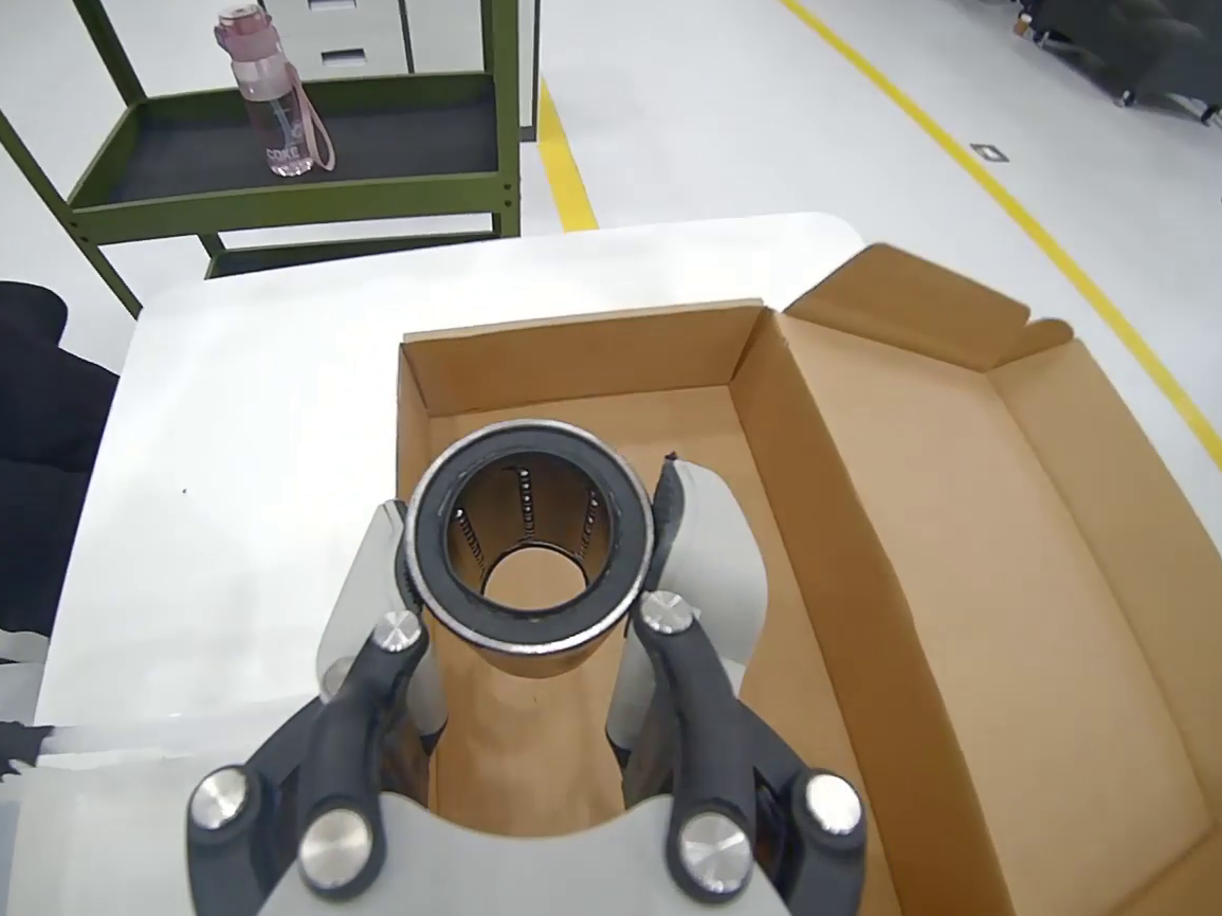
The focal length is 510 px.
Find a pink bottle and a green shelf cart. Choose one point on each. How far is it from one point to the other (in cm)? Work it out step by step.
Pink bottle: at (274, 89), depth ≈ 68.9 cm
Green shelf cart: at (383, 197), depth ≈ 70.0 cm
Difference in the image plane ≈ 22.6 cm
Depth difference = 70.0 − 68.9 = 1.1 cm
Straight-line distance = √(difference in the image plane² + depth difference²) = √(22.6² + 1.1²) = 22.6 cm
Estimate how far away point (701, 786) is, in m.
0.063
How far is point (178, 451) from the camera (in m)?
0.329
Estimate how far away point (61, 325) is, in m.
0.595
